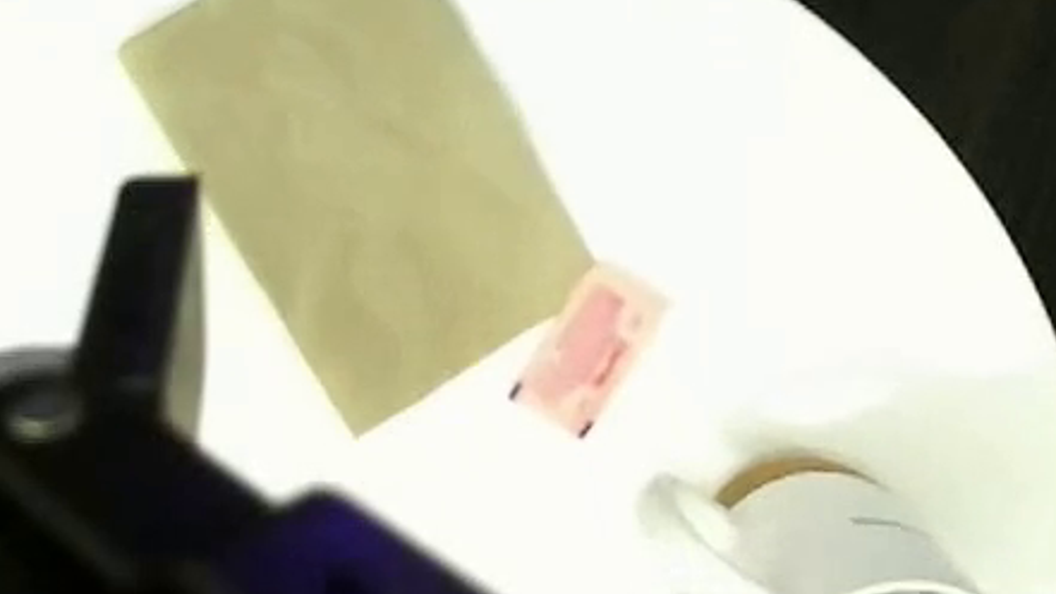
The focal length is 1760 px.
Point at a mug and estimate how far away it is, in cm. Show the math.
Position in the image: (798, 547)
Opposite edges: (642, 524), (947, 555)
Size in the image = sqrt((947 - 642)^2 + (555 - 524)^2) = 307 px
Real size ≈ 9.6 cm
Depth = focal length * real size / size in the image = 1760 * 9.6 / 307 = 55.0 cm
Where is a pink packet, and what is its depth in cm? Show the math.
Position in the image: (585, 355)
Opposite edges: (544, 415), (636, 278)
Size in the image = sqrt((636 - 544)^2 + (415 - 278)^2) = 165 px
Real size ≈ 6.0 cm
Depth = focal length * real size / size in the image = 1760 * 6.0 / 165 = 64.0 cm
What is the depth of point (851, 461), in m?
0.647
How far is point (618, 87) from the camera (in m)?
0.619
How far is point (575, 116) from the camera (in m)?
0.619
